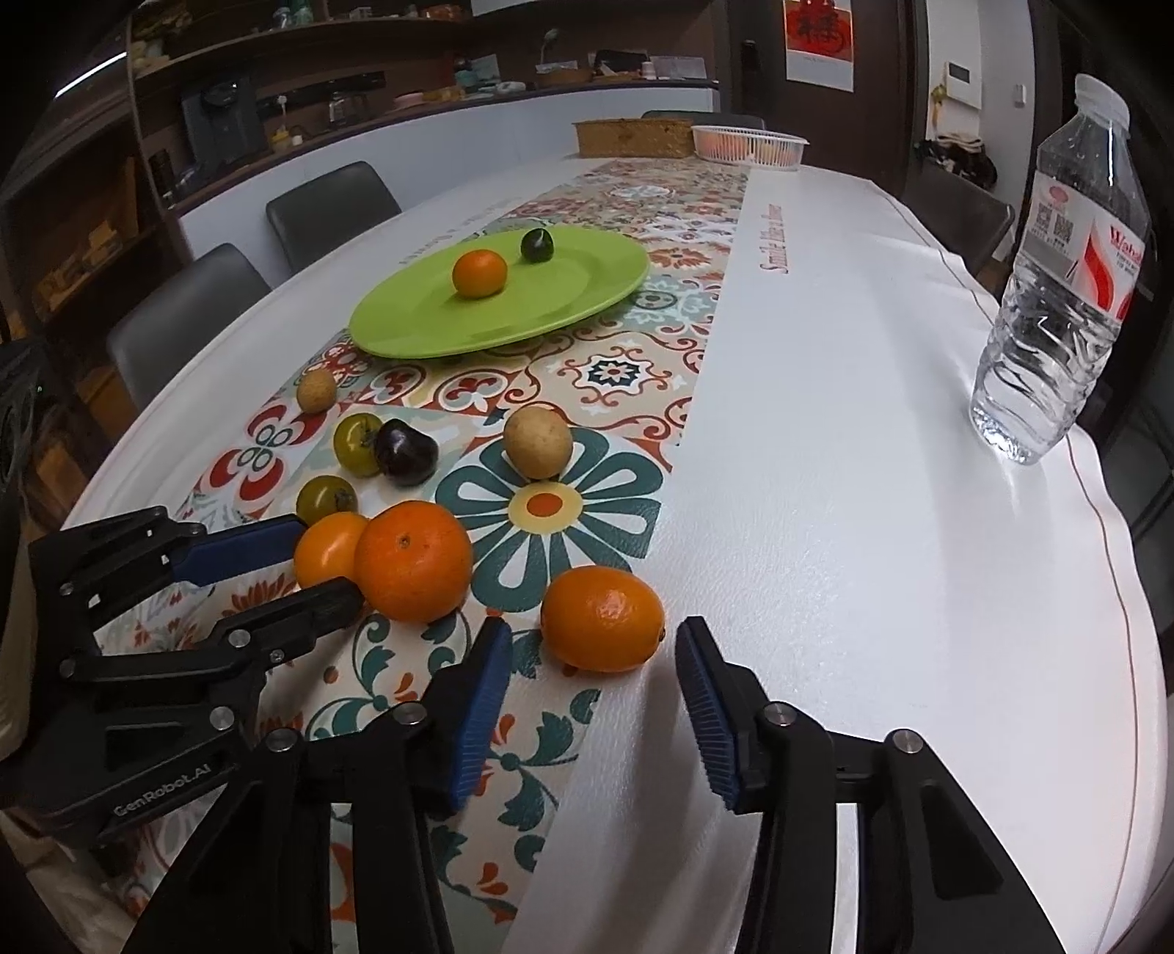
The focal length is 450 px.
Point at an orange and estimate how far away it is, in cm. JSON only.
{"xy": [601, 614], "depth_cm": 11.7}
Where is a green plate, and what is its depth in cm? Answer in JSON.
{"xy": [413, 316], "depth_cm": 29.1}
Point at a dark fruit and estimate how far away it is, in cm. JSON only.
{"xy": [405, 455], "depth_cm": 17.5}
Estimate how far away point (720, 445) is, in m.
0.19
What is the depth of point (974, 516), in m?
0.15
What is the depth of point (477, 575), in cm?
15.7
